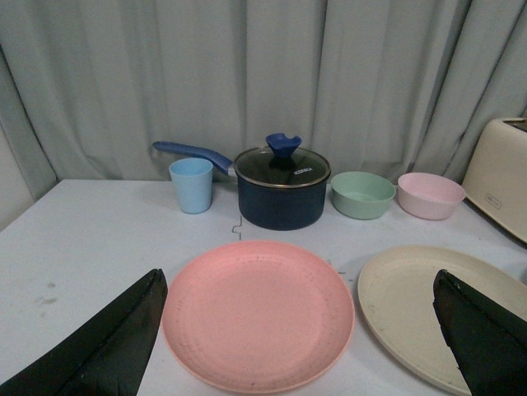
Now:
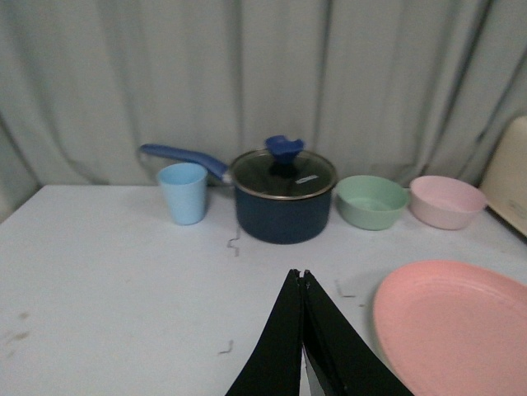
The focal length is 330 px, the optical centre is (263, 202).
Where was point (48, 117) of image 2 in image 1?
[71, 116]
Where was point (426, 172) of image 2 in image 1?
[413, 170]
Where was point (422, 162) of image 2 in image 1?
[409, 160]
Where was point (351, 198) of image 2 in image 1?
[343, 191]
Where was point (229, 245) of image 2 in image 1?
[233, 230]
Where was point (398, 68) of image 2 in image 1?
[385, 75]
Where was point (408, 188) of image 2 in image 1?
[396, 184]
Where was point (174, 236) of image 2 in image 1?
[182, 223]
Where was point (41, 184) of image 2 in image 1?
[60, 178]
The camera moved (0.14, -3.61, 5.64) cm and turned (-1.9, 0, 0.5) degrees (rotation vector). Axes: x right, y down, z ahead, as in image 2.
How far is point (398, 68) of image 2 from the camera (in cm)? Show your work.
Same point in image 1: (385, 75)
Lens distortion: small
Corrected for the turn = (385, 75) rotated by (1.9, 0, -0.5) degrees = (385, 61)
Shift in x = 385 - 398 = -13 px
Pixels from centre = 385 - 263 = 122 px
Depth = (focal length * move right - pixels from centre * move ahead) / shift = (330 * 0.14 - 122 * 5.64) / (-13) = (46.2 - 688.08) / (-13) = -641.88 / (-13) = 49.4 cm
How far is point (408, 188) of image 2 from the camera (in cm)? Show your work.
Same point in image 1: (396, 184)
Lens distortion: small
Corrected for the turn = (396, 184) rotated by (1.9, 0, -0.5) degrees = (396, 172)
Shift in y = 172 - 188 = -16 px
Pixels from centre = 172 - 202 = -30 px
Depth = (focal length * move down - pixels from centre * move ahead) / shift = (330 * (-3.61) - (-30) * 5.64) / (-16) = (-1191.3 - (-169.2)) / (-16) = -1022.1 / (-16) = 63.9 cm
